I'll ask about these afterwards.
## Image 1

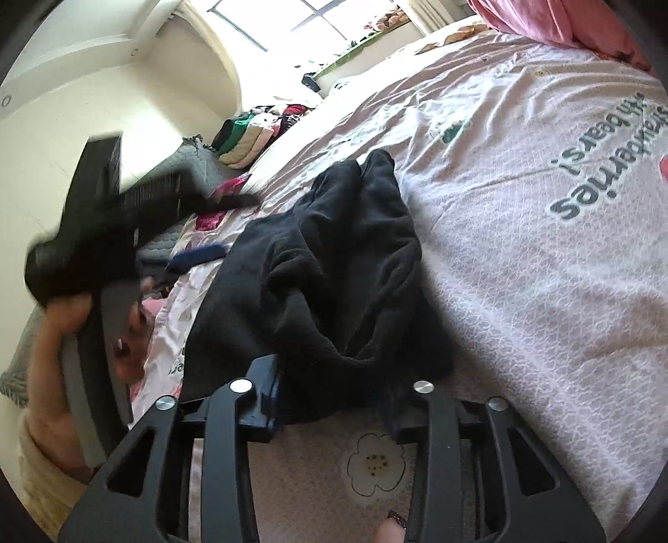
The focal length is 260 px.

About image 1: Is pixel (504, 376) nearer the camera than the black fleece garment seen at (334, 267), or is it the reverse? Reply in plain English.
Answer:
Of pixel (504, 376) and the black fleece garment seen at (334, 267), the one in front from the camera's view is pixel (504, 376).
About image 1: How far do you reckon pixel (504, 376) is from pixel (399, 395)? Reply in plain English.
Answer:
The direct distance between pixel (504, 376) and pixel (399, 395) works out to 38 mm.
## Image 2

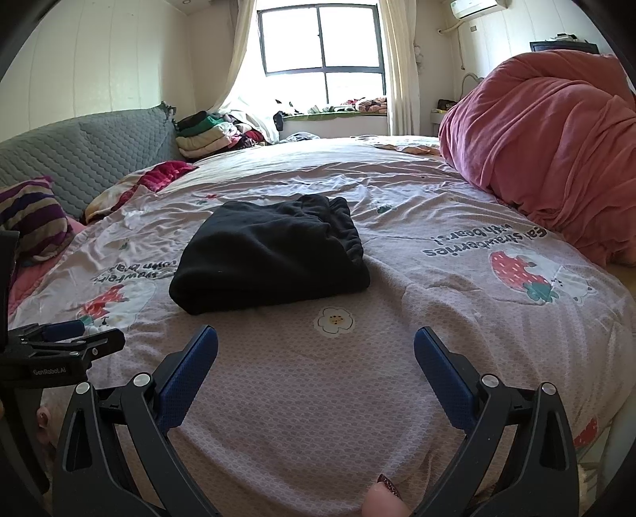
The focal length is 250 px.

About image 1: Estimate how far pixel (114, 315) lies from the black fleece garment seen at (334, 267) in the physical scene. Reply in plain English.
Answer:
The estimated distance from pixel (114, 315) to the black fleece garment seen at (334, 267) is 135 mm.
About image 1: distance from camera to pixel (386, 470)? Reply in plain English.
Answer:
The distance between the lens and pixel (386, 470) is 83 mm.
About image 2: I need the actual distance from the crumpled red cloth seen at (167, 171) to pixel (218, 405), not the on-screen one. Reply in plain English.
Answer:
Measured point to point, the crumpled red cloth seen at (167, 171) and pixel (218, 405) are 1261 mm apart.
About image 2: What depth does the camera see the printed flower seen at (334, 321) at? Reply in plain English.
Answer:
The printed flower seen at (334, 321) has a depth from the camera of 203 mm.
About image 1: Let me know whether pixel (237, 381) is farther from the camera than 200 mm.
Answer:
Nope.
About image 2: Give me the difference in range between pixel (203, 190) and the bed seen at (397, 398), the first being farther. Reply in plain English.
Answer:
Relative to the bed seen at (397, 398), pixel (203, 190) is further back by 563 mm.
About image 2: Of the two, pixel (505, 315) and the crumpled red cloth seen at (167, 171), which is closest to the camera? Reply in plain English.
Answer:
Measured from the camera, the closer of pixel (505, 315) and the crumpled red cloth seen at (167, 171) is pixel (505, 315).
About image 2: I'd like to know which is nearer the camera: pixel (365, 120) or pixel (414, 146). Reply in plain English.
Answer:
Of pixel (365, 120) and pixel (414, 146), the camera is closer to pixel (414, 146).
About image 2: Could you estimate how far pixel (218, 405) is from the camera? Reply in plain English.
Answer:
From where the picture was taken, pixel (218, 405) is about 142 mm away.
